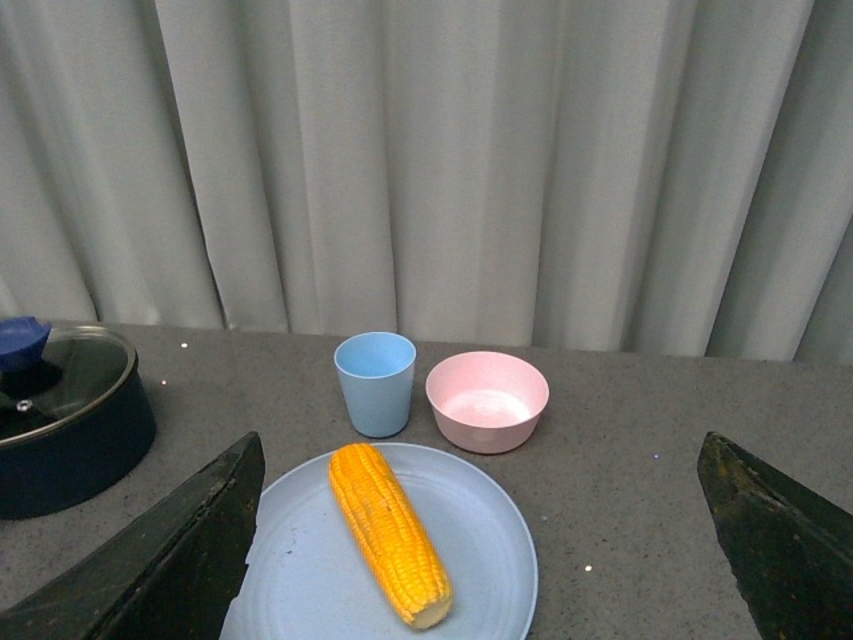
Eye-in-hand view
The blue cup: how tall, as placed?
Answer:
~3 in
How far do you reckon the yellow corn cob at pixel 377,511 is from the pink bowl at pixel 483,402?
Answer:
~8 in
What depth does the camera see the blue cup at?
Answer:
~22 in
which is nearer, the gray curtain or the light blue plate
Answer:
the light blue plate
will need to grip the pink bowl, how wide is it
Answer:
~4 in
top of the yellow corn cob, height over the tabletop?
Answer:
~2 in
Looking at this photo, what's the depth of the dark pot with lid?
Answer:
~17 in
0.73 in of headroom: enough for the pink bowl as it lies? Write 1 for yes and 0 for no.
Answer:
0
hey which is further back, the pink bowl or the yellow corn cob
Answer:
the pink bowl
